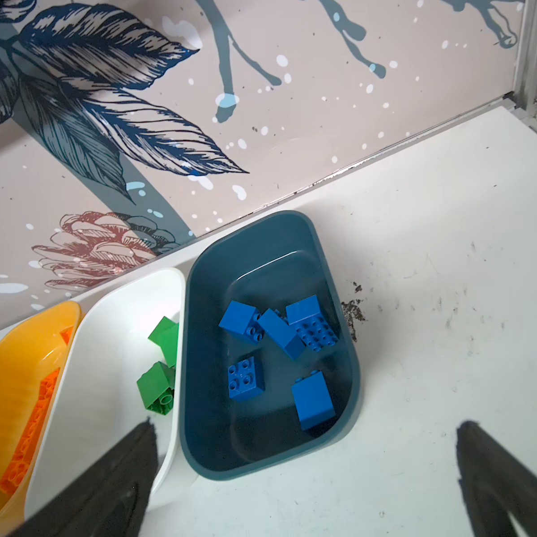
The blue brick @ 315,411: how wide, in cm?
About 3.0 centimetres across.
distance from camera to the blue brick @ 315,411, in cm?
About 25.7 centimetres.
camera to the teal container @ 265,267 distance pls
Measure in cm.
The depth is 40.6 centimetres.
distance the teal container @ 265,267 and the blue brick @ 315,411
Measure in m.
The distance is about 0.197 metres.
